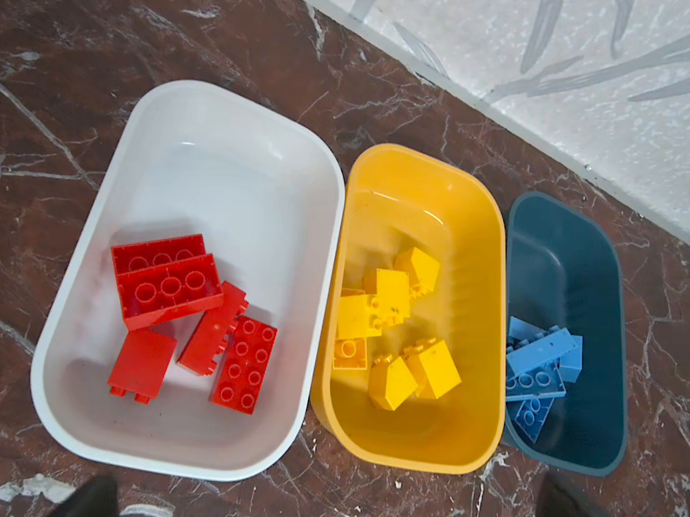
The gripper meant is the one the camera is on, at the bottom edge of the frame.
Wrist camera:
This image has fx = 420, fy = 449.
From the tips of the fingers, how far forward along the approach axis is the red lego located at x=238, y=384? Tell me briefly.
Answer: Close to 0.182 meters.
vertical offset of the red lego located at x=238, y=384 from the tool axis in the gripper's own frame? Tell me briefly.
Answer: You'd move 0.132 meters down.
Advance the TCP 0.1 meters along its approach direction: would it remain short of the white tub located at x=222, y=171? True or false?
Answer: True.
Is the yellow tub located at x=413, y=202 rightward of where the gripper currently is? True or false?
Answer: True.
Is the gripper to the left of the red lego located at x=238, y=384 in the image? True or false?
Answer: False.
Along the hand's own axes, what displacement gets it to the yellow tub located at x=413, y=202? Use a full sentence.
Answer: Move the gripper 0.094 meters right, 0.057 meters down and 0.347 meters forward.
